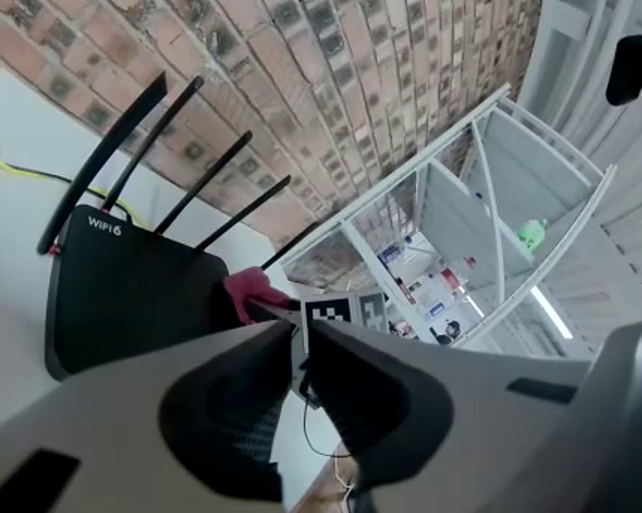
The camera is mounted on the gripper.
depth at point (358, 180): 31.6 inches.
point (307, 121) observed depth: 18.7 inches.
point (445, 77) distance to camera: 21.9 inches.
point (392, 57) depth value: 16.5 inches.
more distant: point (199, 111) or point (232, 166): Point (232, 166).
